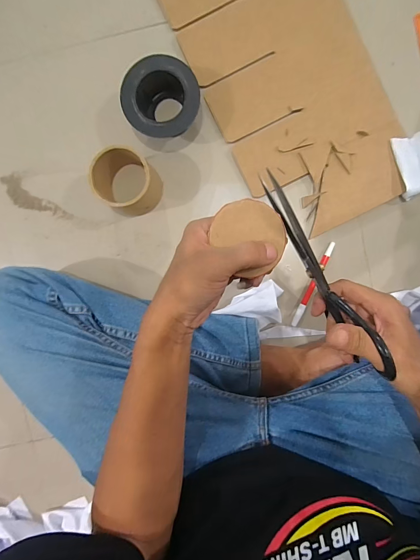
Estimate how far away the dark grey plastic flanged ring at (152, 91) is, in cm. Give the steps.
Endpoints: (160, 54), (160, 138)
Real span ~ 12.2 cm
Apparent span = 138 - 54 = 84 px
Focal length ~ 310 px
Distance from the camera = focal length * real span / apparent span = 310 * 12.2 / 84 = 45.0 cm
